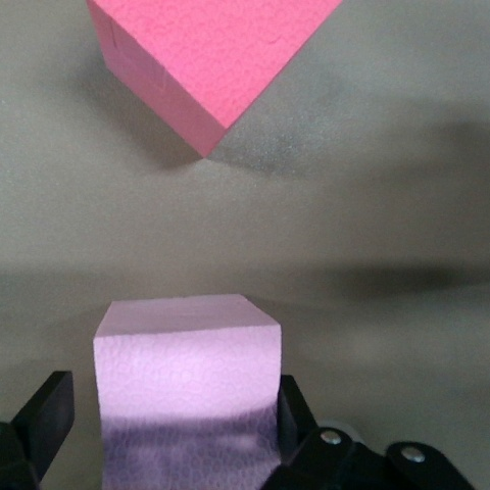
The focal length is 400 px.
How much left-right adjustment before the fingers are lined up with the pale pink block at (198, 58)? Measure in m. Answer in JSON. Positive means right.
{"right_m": 0.011}
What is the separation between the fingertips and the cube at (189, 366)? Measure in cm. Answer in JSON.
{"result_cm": 4.7}
